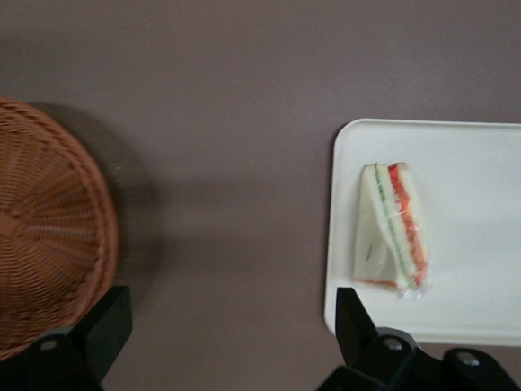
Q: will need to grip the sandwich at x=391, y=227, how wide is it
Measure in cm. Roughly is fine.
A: about 7 cm
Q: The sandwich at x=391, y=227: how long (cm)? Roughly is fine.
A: about 14 cm
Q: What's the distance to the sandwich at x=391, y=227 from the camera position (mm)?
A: about 393 mm
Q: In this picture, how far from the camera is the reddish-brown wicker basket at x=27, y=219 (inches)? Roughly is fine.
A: about 16 in
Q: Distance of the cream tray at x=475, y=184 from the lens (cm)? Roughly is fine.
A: about 41 cm
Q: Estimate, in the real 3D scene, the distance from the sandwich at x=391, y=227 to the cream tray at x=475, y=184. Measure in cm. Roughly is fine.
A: about 12 cm
